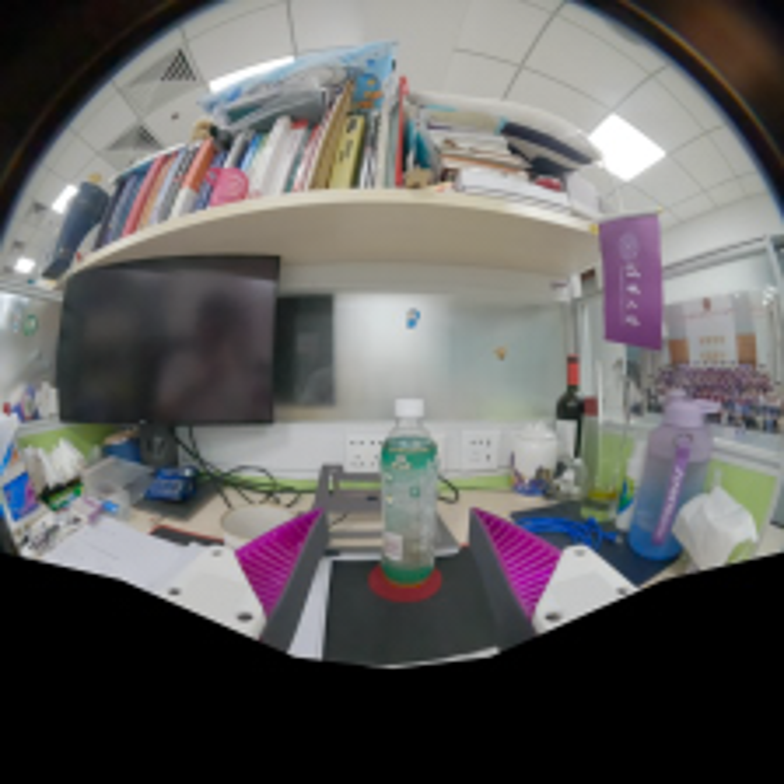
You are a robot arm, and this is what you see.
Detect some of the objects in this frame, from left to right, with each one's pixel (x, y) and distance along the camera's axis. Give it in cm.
1. book: [190, 187]; 37.7 cm
2. book: [260, 169]; 35.2 cm
3. book: [344, 169]; 39.1 cm
4. red round coaster: [376, 579]; 31.0 cm
5. green plastic bottle: [407, 453]; 28.3 cm
6. dark wine bottle: [568, 407]; 55.2 cm
7. blue cable: [589, 533]; 35.4 cm
8. purple pennant flag: [631, 246]; 29.9 cm

